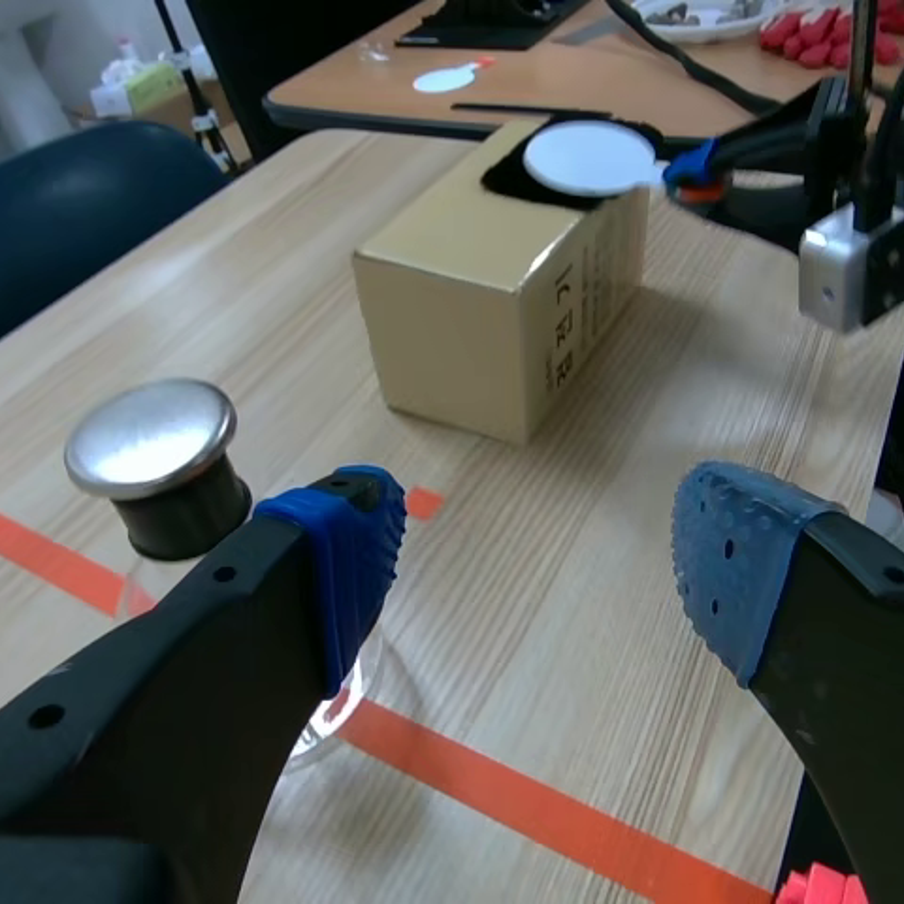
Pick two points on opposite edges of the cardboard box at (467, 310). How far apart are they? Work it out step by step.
Actual size: about 14.5 cm
Edges: (396, 412), (543, 204)
Apparent size = sqrt((543 - 396)^2 + (412 - 204)^2) = 255 px
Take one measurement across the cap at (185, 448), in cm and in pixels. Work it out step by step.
Actual size: about 4.8 cm
Edges: (117, 513), (232, 405)
Apparent size = sqrt((232 - 117)^2 + (513 - 405)^2) = 158 px
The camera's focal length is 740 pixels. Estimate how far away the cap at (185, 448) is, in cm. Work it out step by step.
Depth = focal length * actual size / apparent size = 740 * 4.8 / 158 = 22.5 cm
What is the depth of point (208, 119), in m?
1.851
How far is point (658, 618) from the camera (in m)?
0.329
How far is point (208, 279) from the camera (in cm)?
58.6
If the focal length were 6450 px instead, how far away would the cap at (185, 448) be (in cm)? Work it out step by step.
Depth = focal length * actual size / apparent size = 6450 * 4.8 / 158 = 195.9 cm
